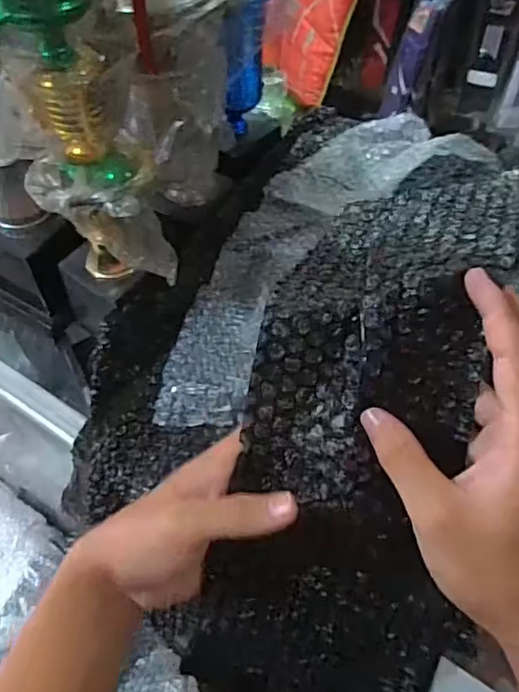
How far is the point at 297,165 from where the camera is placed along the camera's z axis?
2.140 feet

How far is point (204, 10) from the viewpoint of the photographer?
0.403 metres

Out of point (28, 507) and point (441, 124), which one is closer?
point (28, 507)

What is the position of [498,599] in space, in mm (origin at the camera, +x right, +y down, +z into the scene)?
(107, 113, 295)

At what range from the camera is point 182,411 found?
508mm

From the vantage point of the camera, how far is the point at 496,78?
1.789 m

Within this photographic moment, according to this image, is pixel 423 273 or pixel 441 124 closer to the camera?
pixel 423 273

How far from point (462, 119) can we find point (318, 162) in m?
1.522

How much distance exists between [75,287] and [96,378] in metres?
0.095

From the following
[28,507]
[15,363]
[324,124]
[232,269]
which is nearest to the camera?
[232,269]

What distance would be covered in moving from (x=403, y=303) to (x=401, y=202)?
0.521ft

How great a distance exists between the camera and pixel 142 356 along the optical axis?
535 millimetres

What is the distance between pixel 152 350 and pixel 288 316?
23.5cm

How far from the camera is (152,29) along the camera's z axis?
39.2 cm

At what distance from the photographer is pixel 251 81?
0.590 meters

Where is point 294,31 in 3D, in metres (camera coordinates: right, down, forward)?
(0.113, -1.029, 1.895)

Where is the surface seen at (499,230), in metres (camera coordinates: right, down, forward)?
(0.139, -0.069, 0.360)

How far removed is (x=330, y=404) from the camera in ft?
1.137

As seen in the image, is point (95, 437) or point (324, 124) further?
point (324, 124)

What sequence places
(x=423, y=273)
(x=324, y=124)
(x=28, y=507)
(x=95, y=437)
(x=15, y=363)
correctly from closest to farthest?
1. (x=423, y=273)
2. (x=95, y=437)
3. (x=324, y=124)
4. (x=15, y=363)
5. (x=28, y=507)

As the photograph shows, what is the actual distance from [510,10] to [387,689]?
1.787 metres

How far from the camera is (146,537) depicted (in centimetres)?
32.4

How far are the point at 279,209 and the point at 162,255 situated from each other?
7.14 inches
